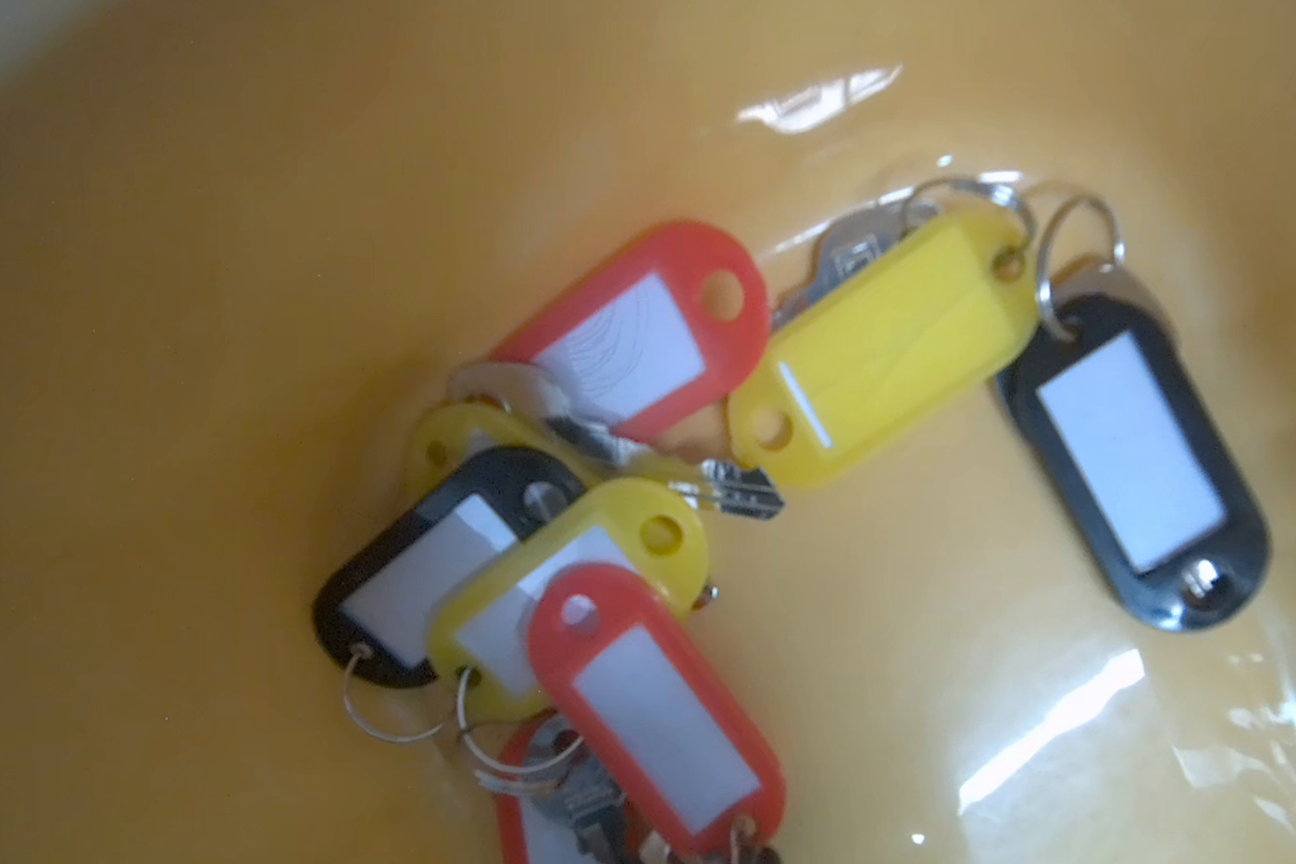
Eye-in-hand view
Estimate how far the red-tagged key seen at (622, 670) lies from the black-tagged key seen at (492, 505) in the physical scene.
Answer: Approximately 28 mm.
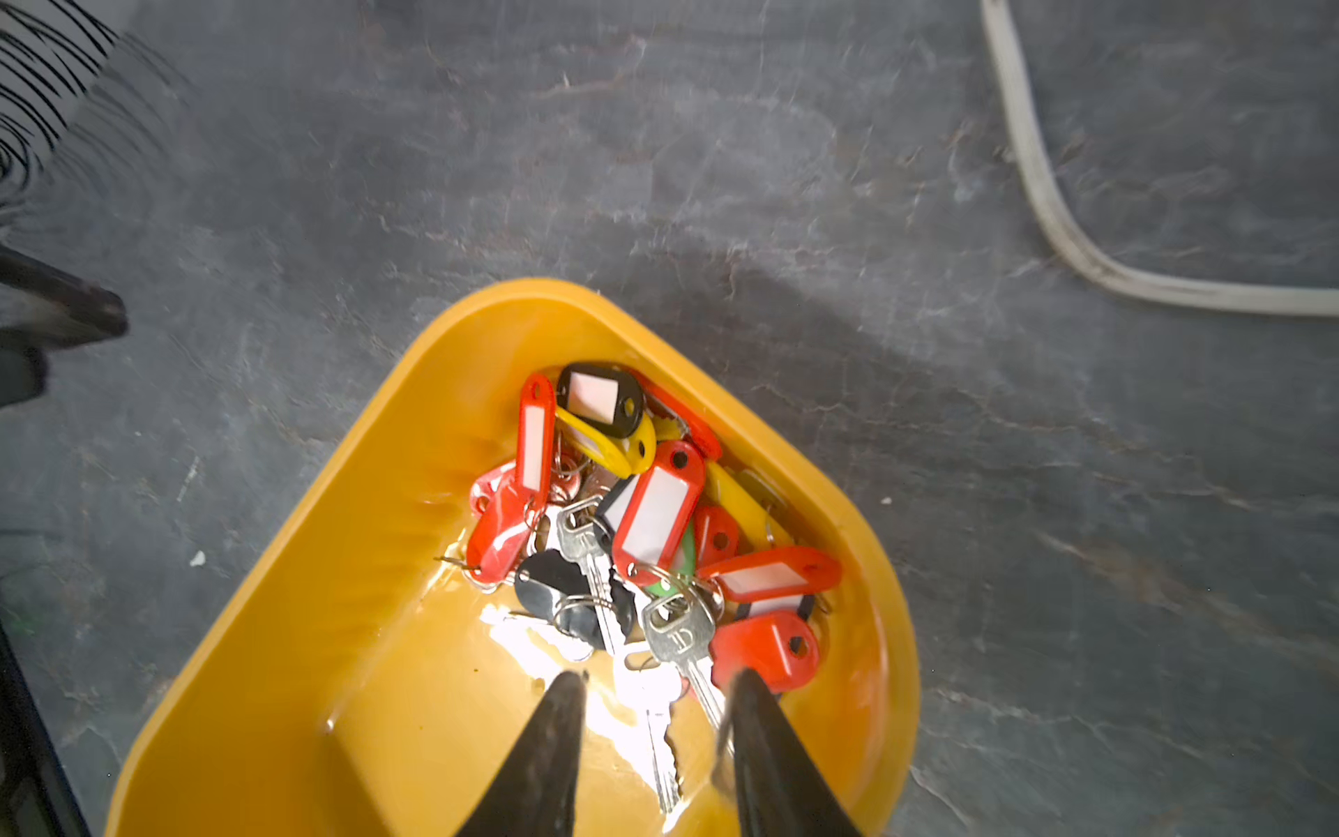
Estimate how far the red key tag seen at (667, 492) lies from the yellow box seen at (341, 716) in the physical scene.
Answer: Approximately 180 mm.
